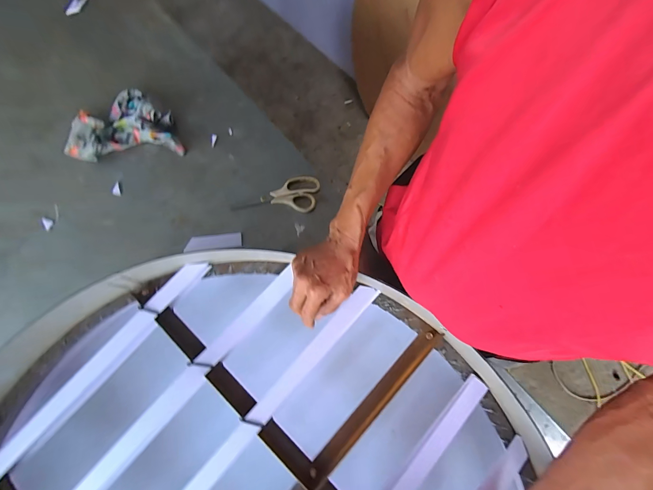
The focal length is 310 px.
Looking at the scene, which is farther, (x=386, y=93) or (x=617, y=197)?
(x=386, y=93)

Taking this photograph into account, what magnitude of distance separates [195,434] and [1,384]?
30.1 centimetres

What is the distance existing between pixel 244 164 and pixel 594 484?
2.372ft

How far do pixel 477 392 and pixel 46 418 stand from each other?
64.5cm

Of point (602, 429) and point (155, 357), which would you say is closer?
point (602, 429)

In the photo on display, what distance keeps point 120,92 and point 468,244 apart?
31.09 inches

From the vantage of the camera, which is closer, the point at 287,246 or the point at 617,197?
the point at 617,197

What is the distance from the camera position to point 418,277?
382 millimetres

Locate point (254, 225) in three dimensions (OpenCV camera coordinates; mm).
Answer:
(-149, -40, 650)

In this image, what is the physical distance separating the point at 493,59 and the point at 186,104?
0.715m

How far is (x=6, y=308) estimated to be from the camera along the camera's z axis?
586 millimetres

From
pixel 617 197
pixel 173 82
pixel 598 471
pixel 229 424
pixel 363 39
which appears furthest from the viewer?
pixel 363 39

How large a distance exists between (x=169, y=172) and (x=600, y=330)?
0.740 m

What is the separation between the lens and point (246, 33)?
1679 millimetres

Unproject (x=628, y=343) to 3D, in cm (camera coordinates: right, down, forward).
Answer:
(21.8, 7.1, 22.6)

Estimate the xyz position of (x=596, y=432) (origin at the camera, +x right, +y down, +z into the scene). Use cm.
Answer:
(29.5, 20.5, 34.3)

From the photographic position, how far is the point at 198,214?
0.662 meters

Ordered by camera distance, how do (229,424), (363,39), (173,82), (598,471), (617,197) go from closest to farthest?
(617,197) < (598,471) < (229,424) < (173,82) < (363,39)

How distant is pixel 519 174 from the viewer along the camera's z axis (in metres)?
0.207

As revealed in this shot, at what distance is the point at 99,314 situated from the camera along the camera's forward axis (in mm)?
531

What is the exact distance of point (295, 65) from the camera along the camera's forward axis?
1.626 metres

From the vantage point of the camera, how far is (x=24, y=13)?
0.806 meters

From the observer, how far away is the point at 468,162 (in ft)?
0.793
